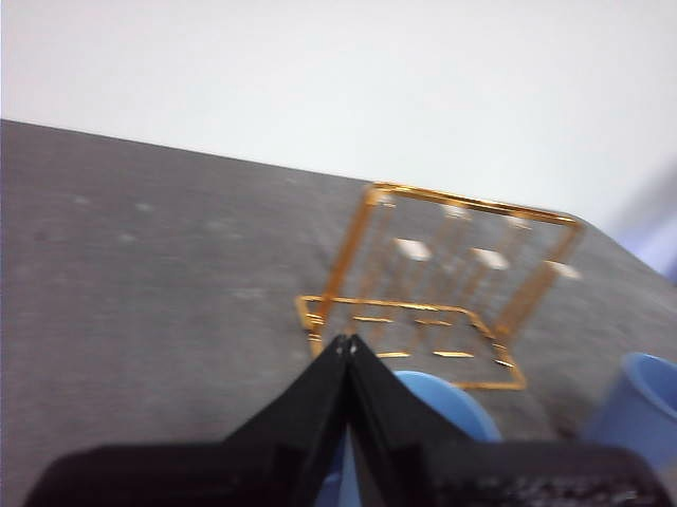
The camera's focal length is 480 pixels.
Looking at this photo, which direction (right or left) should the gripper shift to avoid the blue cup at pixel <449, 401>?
left

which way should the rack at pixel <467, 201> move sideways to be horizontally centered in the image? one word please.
left

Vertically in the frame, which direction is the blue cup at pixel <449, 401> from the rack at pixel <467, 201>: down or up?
down

